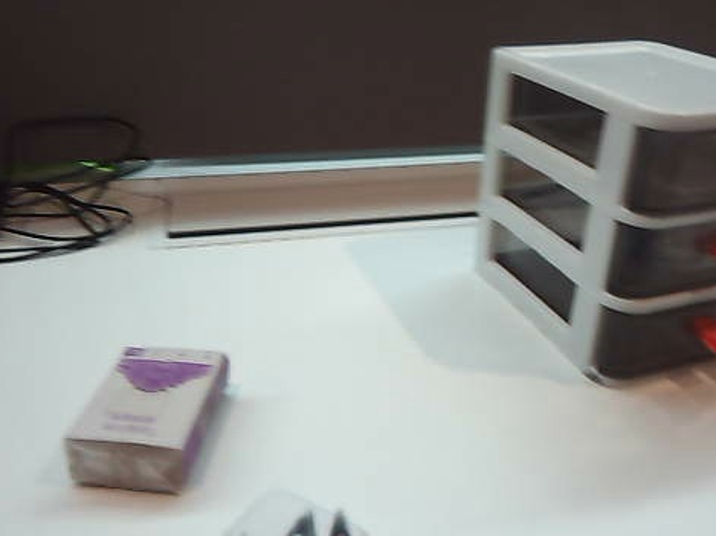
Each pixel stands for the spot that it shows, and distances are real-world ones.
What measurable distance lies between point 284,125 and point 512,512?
0.442 metres

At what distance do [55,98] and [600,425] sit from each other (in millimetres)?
508

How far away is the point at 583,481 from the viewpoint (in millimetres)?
327

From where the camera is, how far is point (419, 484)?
324 millimetres

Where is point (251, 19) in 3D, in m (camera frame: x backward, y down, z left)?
(-0.603, -0.214, 0.092)

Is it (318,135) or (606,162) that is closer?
(606,162)

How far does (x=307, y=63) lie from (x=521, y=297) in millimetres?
306

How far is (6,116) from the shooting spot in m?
0.605

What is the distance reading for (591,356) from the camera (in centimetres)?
39.1

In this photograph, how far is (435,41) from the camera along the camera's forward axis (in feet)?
2.101

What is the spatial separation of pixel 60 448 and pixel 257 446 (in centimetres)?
9.5

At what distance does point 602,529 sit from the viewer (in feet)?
0.989

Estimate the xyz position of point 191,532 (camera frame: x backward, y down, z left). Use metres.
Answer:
(-0.300, 0.113, 0.071)

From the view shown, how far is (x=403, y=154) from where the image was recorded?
0.698 meters

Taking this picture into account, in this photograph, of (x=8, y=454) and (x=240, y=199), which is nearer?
(x=8, y=454)

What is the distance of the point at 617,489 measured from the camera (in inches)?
12.67

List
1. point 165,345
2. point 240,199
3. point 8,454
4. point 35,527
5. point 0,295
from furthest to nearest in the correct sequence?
point 240,199 → point 0,295 → point 165,345 → point 8,454 → point 35,527

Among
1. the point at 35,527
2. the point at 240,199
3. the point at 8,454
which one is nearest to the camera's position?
the point at 35,527

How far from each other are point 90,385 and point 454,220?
327 mm

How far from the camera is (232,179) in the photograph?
2.196 ft

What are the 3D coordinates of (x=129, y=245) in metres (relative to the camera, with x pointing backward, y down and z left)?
(-0.541, -0.018, 0.175)

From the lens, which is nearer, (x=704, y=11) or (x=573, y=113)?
(x=573, y=113)

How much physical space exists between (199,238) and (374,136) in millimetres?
214
